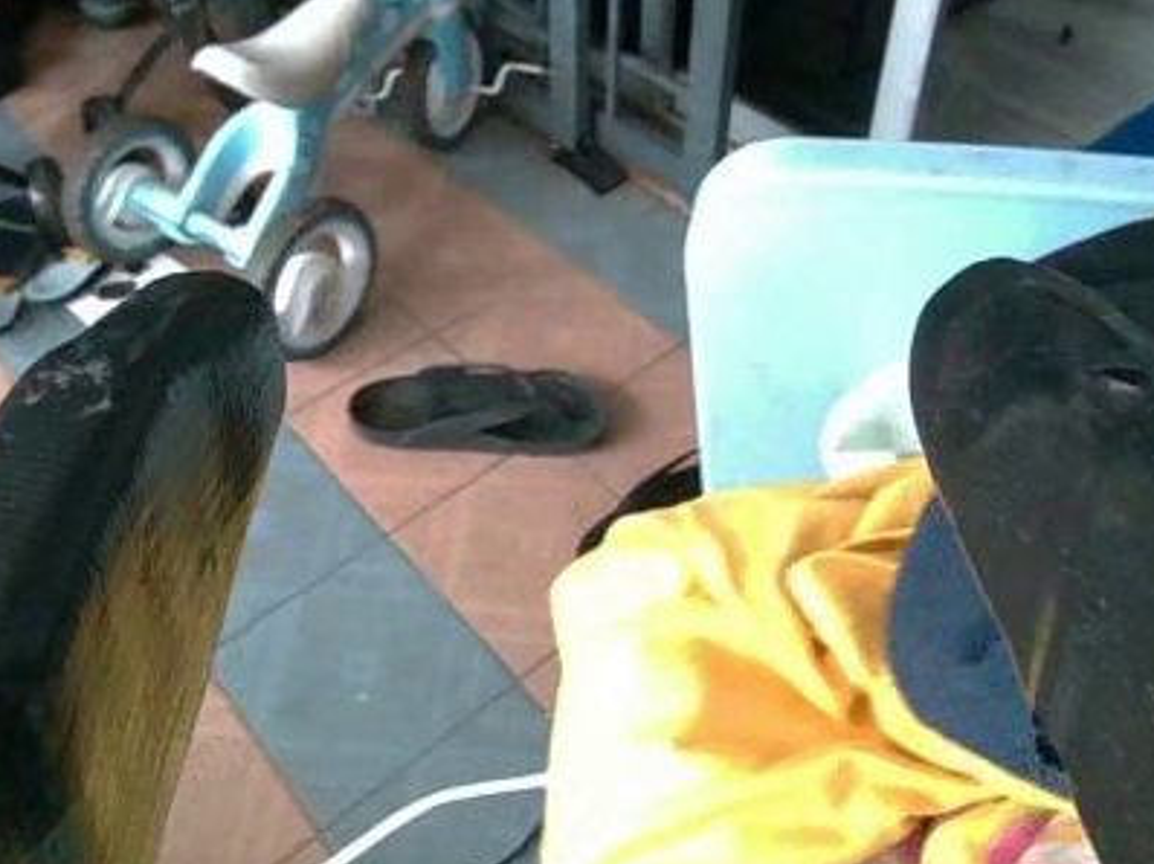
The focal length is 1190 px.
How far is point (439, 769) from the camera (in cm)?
87.2
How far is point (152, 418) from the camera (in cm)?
7.2
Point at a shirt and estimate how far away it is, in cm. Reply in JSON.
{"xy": [758, 737], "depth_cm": 24.5}
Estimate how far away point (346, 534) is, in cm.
102.1
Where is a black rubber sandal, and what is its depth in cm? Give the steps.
Location: (474, 410)
Edges: (349, 403), (618, 414)
Size in the image = √((618 - 349)² + (414 - 403)²) = 269 px
True size ≈ 25.0 cm
Depth = focal length · true size / size in the image = 1190 · 25.0 / 269 = 110.6 cm
